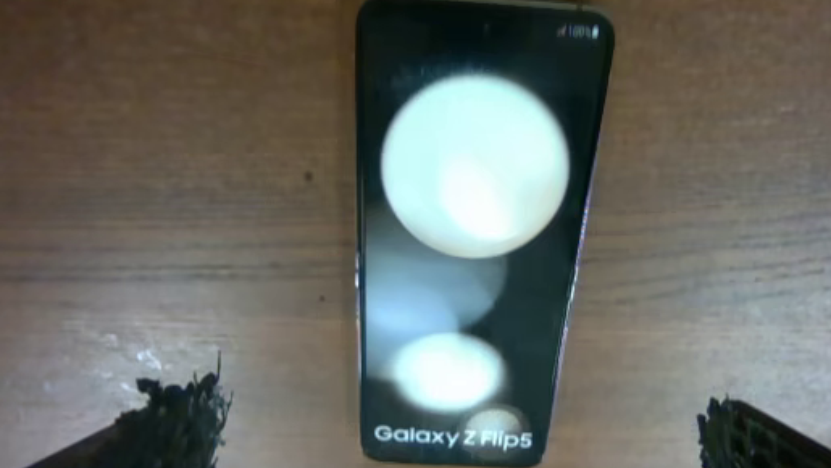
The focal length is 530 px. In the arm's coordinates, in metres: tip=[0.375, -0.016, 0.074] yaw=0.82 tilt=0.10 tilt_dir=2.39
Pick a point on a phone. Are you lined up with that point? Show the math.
Phone: pixel (483, 68)
Going straight down, the gripper lands at: (469, 256)
Offset right in the picture: about 0.003 m
Offset up in the picture: about 0.058 m
Picture right, in the arm's axes = (cos(yaw), sin(yaw)) = (cos(0.82), sin(0.82)) = (0.682, 0.731)
Picture up, in the arm's axes = (-sin(yaw), cos(yaw)) = (-0.731, 0.682)
Move = offset right * picture right + offset up * picture up = 0.003 * (0.682, 0.731) + 0.058 * (-0.731, 0.682) = (-0.040, 0.042) m
New position = tip + move = (0.375, -0.016) + (-0.040, 0.042) = (0.335, 0.026) m
Distance to move = sqrt((-0.040)^2 + 0.042^2) = 0.058 m
Lined up (within 0.02 m)? 0.058 >= 0.02, so no
